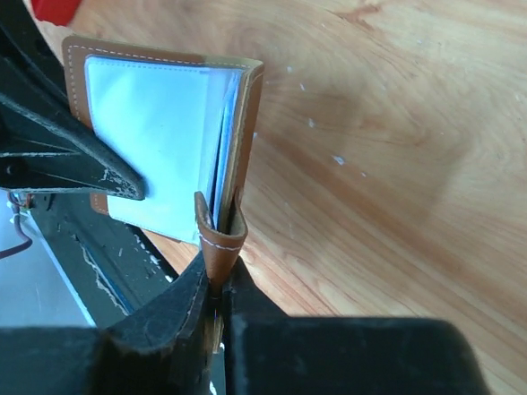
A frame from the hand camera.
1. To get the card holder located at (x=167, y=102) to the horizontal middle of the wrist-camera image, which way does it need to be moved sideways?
right
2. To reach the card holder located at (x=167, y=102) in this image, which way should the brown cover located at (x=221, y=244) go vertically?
up
